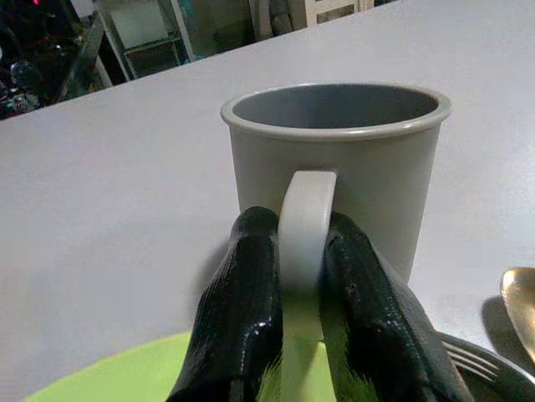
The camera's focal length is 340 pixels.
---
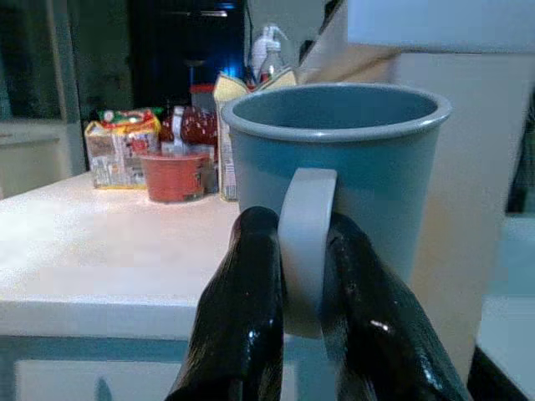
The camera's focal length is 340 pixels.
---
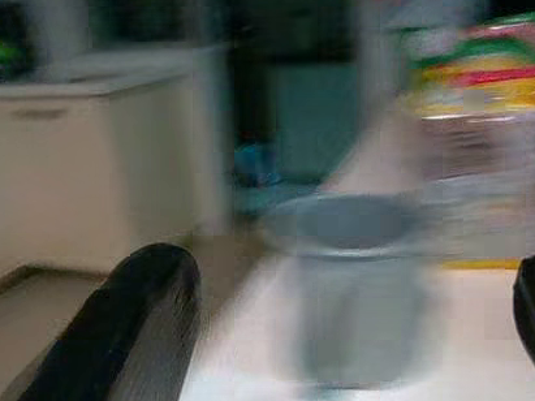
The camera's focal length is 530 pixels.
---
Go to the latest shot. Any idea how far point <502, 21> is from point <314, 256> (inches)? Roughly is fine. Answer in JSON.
{"answer_in": 11}

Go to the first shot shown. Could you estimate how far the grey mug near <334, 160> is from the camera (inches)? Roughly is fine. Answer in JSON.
{"answer_in": 4}

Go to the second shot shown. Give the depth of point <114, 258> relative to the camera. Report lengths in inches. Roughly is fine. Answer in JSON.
{"answer_in": 14}

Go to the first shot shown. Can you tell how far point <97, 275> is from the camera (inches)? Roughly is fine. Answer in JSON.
{"answer_in": 8}

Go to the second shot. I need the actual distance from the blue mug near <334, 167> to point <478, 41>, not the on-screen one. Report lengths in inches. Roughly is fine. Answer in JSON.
{"answer_in": 8}

